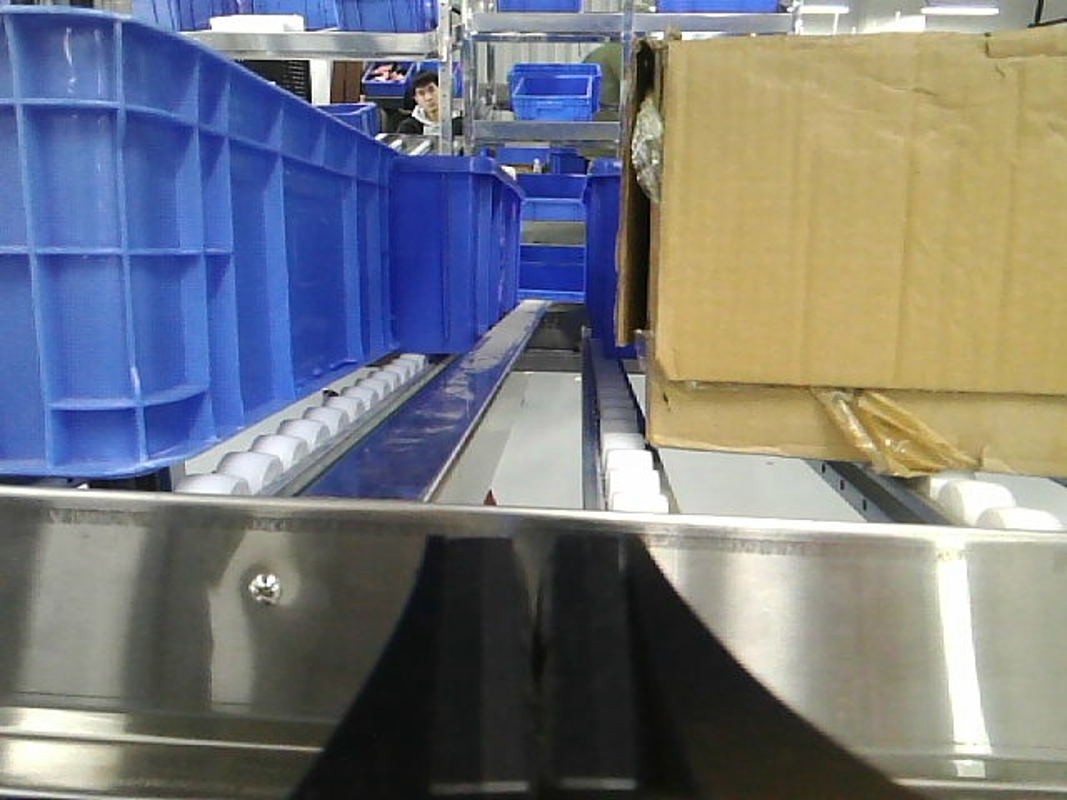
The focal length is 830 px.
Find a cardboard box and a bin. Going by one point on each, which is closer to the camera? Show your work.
Cardboard box: pixel (851, 219), depth: about 37.1 cm
Bin: pixel (167, 235), depth: about 32.8 cm
Comparison: 32.8 < 37.1
Closer: bin
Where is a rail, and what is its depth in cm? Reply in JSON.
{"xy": [534, 520], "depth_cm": 24.5}
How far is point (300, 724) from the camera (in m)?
0.235
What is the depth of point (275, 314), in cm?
42.4
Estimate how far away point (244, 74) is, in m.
0.380
